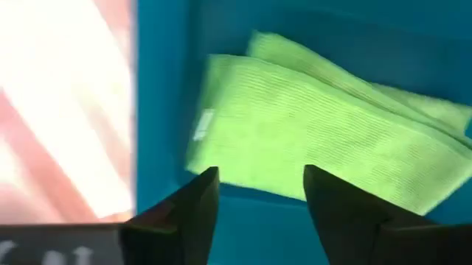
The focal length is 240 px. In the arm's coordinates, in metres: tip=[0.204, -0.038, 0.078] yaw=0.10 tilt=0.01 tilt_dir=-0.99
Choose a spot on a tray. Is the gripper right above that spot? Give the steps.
Tray: pixel (162, 88)
Going straight down, the gripper lands at: (253, 135)
Error right in the image ≈ -0.059 m
Error up in the image ≈ 0.030 m
Image right, in the arm's axes = (cos(yaw), sin(yaw)) = (cos(0.10), sin(0.10)) = (0.995, 0.100)
Image up, in the arm's axes = (-sin(yaw), cos(yaw)) = (-0.100, 0.995)
Move = error right · image right + error up · image up = -0.059 · (0.995, 0.100) + 0.030 · (-0.100, 0.995) = (-0.062, 0.024) m
Goal = tip + move = (0.204, -0.038) + (-0.062, 0.024) = (0.142, -0.014) m
Length of the move = √((-0.062)² + 0.024²) = 0.066 m
Lined up (within 0.02 m)? 0.066 ≥ 0.02, so no
